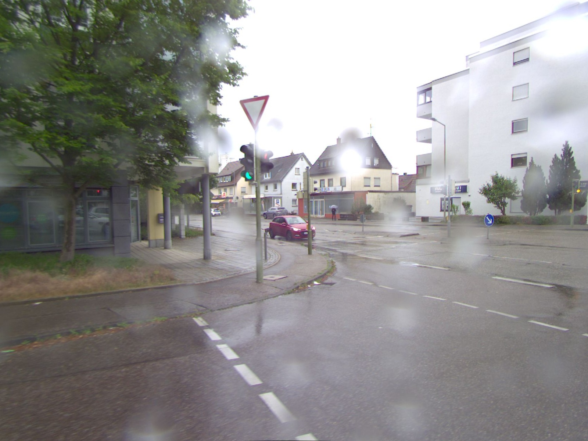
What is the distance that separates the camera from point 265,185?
67.7m

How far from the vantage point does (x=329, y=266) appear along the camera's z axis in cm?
1125

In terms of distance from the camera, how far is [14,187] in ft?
32.1

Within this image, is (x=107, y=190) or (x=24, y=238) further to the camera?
(x=107, y=190)

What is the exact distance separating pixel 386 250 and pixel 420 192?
2576 cm

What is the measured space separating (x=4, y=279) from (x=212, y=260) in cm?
646

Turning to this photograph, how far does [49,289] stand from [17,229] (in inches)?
215

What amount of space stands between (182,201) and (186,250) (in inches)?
367

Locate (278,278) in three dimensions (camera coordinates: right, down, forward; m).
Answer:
(-0.38, 1.35, 8.72)

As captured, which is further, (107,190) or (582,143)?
(582,143)

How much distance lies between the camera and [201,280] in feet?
27.3

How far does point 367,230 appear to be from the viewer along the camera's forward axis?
24.8m

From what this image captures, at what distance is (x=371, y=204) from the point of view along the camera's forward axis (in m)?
46.5

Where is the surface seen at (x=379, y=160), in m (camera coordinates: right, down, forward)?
(12.07, -8.12, 51.19)

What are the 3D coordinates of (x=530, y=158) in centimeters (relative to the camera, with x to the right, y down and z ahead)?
(1944, -490, 2993)

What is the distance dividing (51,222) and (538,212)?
108 feet

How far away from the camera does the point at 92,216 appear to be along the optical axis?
11108mm

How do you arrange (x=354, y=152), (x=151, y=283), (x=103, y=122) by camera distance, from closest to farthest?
(x=103, y=122)
(x=151, y=283)
(x=354, y=152)

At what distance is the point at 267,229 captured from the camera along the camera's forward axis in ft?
85.8

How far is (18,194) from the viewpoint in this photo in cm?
1003

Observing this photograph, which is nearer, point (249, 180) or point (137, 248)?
point (249, 180)

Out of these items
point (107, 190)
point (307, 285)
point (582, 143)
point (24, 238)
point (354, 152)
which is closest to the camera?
point (307, 285)

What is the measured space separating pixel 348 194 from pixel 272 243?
28163mm
